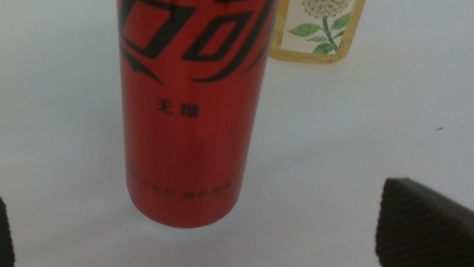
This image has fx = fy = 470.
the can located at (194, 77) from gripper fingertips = 5.7cm.
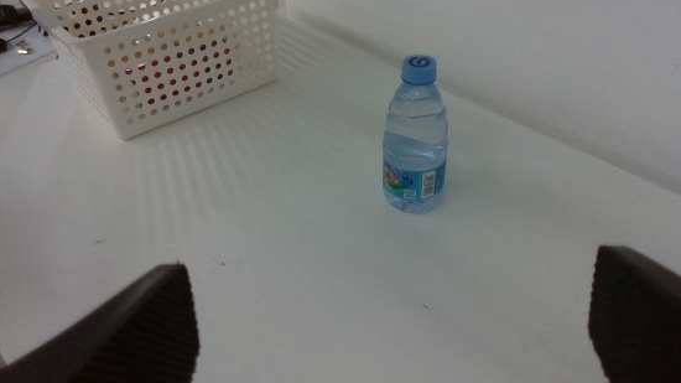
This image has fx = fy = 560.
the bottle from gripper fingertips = 41.6cm.
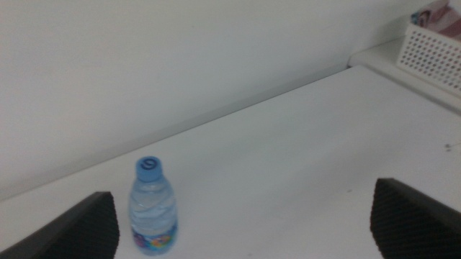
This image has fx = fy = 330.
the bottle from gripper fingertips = 33.1cm.
